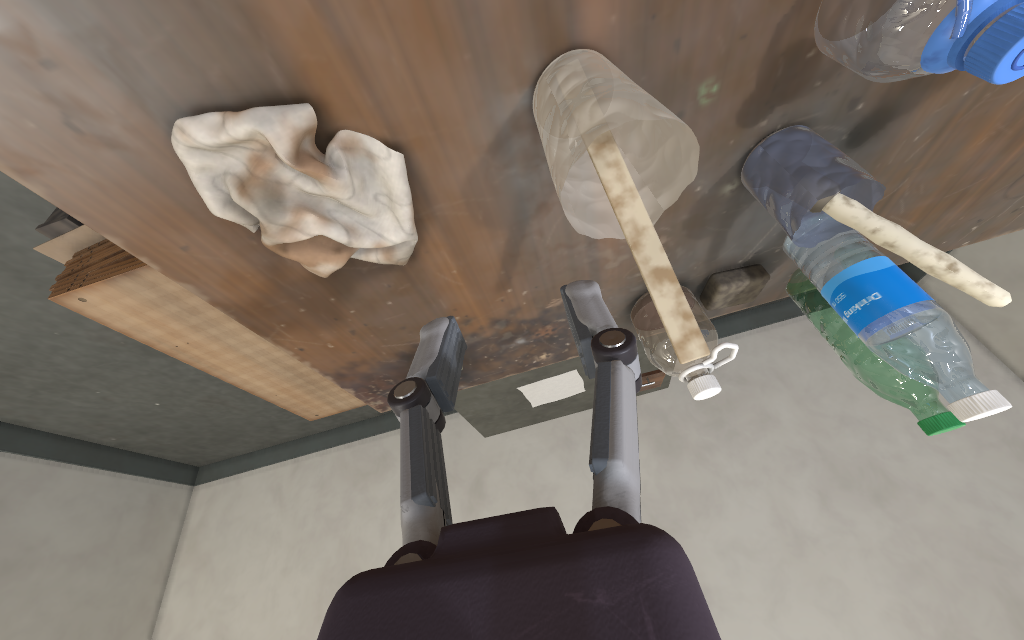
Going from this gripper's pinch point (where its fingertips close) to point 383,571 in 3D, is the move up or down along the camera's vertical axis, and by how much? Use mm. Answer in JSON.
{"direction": "down", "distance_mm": 32}

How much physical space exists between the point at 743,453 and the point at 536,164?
2.046m

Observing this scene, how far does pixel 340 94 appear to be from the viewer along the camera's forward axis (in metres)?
0.224

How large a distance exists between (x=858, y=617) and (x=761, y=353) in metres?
1.143

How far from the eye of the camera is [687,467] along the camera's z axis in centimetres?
184.7

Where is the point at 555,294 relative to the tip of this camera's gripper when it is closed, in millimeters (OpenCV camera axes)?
(49, -35, 293)

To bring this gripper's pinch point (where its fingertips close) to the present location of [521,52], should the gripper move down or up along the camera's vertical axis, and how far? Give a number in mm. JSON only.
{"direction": "up", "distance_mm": 167}

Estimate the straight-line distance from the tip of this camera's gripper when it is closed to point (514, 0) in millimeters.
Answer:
195

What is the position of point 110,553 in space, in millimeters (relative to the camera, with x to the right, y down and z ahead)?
(-2068, 1203, 1929)

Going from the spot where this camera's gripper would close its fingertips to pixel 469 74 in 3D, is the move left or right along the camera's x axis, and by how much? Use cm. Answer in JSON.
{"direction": "left", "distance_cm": 2.6}

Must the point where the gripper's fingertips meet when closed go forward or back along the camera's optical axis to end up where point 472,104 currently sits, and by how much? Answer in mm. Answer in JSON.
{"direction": "forward", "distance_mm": 113}

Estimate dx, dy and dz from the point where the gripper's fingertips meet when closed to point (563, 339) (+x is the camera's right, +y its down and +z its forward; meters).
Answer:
(0.070, 0.020, 0.378)

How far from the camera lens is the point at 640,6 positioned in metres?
0.217

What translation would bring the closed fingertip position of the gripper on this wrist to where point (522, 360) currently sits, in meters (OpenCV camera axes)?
(0.015, 0.051, 0.403)

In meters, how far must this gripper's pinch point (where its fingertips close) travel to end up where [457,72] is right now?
0.187

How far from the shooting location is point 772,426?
1857 mm

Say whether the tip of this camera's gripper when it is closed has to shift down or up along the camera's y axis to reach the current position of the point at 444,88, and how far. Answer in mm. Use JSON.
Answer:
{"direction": "up", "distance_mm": 150}

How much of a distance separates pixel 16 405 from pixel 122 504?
761 mm

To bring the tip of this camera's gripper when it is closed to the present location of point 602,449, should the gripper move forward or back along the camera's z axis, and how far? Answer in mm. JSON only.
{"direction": "back", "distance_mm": 55}

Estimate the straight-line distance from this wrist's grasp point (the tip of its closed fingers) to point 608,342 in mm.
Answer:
40
